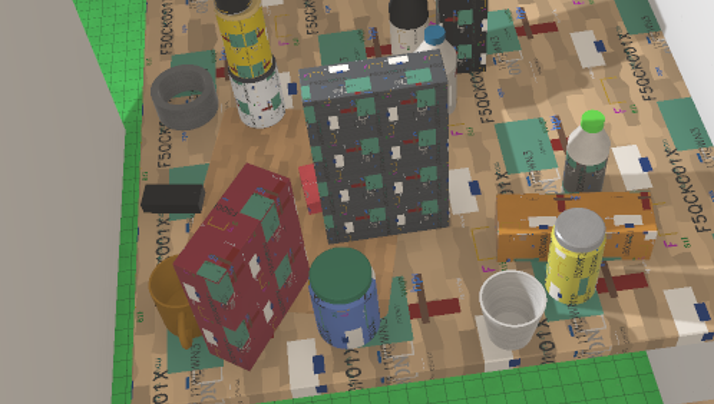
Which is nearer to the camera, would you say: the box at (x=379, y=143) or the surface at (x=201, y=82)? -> The box at (x=379, y=143)
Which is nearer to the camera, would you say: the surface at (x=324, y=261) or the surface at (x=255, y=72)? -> The surface at (x=324, y=261)
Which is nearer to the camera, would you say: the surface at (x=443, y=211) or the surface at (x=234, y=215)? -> The surface at (x=234, y=215)
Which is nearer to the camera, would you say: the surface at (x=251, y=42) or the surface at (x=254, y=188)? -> The surface at (x=254, y=188)
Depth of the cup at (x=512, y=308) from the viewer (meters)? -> 1.27 metres
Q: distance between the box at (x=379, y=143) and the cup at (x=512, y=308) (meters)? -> 0.28 metres
